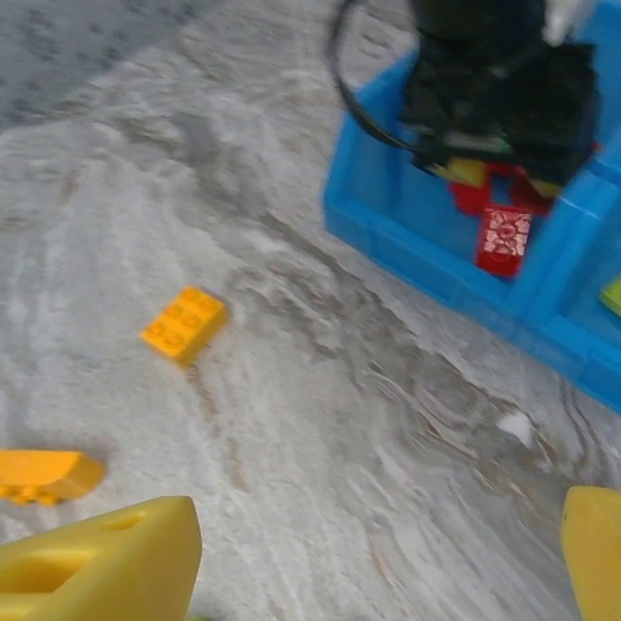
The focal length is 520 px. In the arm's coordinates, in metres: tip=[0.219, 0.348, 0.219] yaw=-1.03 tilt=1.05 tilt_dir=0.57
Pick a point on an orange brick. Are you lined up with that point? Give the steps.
Orange brick: at (184, 323)
Going straight down, the gripper lands at: (398, 619)
Gap right in the image ≈ -0.132 m
Gap up in the image ≈ 0.167 m
Image right, in the arm's axes = (cos(yaw), sin(yaw)) = (cos(-1.03), sin(-1.03)) = (0.515, -0.857)
Image up, in the arm's axes = (-sin(yaw), cos(yaw)) = (0.857, 0.515)
Move = gap right · image right + gap up · image up = -0.132 · (0.515, -0.857) + 0.167 · (0.857, 0.515) = (0.075, 0.199) m
Goal = tip + move = (0.219, 0.348) + (0.075, 0.199) = (0.294, 0.547) m
Distance to move = √(0.075² + 0.199²) = 0.213 m
Lined up (within 0.02 m)? 0.213 ≥ 0.02, so no
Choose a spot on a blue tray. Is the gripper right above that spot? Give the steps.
Blue tray: at (399, 240)
Going straight down, the gripper lands at: (398, 619)
Gap right in the image ≈ 0.010 m
Gap up in the image ≈ 0.201 m
Image right, in the arm's axes = (cos(yaw), sin(yaw)) = (cos(-1.03), sin(-1.03)) = (0.515, -0.857)
Image up, in the arm's axes = (-sin(yaw), cos(yaw)) = (0.857, 0.515)
Move = gap right · image right + gap up · image up = 0.010 · (0.515, -0.857) + 0.201 · (0.857, 0.515) = (0.177, 0.095) m
Goal = tip + move = (0.219, 0.348) + (0.177, 0.095) = (0.396, 0.443) m
Distance to move = √(0.177² + 0.095²) = 0.201 m
Lined up (within 0.02 m)? 0.201 ≥ 0.02, so no
